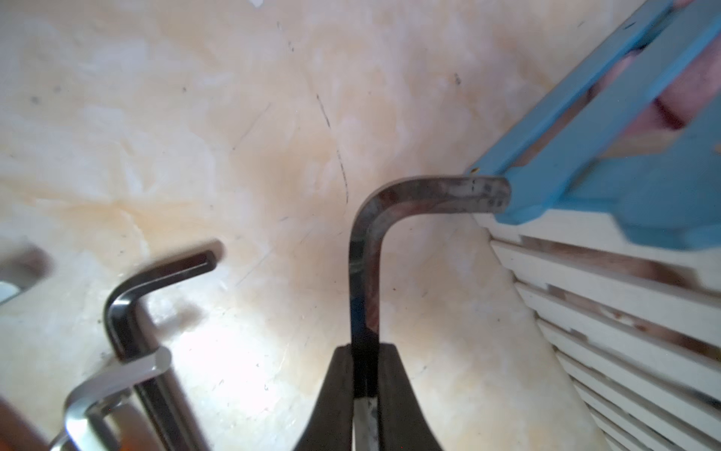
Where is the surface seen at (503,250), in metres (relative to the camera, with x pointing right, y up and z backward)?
(0.079, -0.015, -0.141)

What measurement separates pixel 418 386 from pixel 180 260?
135mm

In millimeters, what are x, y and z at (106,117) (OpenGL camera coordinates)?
(-93, 36, -91)

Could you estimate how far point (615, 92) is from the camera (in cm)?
9.7

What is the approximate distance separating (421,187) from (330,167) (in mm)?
52

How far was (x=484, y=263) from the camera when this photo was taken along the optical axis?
0.489 feet

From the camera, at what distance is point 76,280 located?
3.69 inches

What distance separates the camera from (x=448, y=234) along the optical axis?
140mm

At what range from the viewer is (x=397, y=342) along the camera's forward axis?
13.7 cm

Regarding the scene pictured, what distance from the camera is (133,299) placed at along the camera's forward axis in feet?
0.321

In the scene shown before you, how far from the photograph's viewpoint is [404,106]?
4.92 inches

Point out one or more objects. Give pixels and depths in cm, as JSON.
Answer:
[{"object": "dark hex key", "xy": [363, 253], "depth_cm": 8.2}]

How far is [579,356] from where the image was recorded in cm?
15.2

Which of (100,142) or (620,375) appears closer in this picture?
(100,142)

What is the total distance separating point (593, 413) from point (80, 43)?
0.348m

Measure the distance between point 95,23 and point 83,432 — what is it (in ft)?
0.446

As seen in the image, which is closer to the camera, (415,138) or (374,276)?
(374,276)
